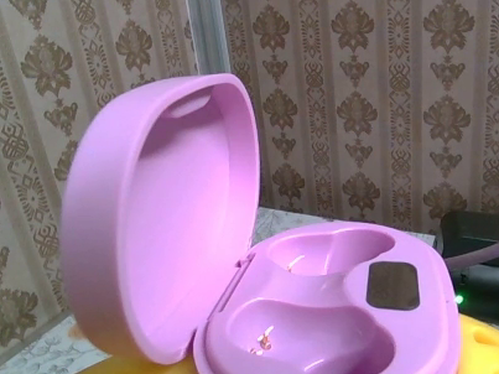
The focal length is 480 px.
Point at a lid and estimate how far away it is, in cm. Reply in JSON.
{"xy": [161, 196], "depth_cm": 8.2}
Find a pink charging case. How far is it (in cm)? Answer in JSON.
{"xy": [321, 332], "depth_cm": 7.5}
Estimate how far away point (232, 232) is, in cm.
10.1
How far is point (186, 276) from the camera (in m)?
0.085
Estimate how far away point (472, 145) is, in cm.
69.8
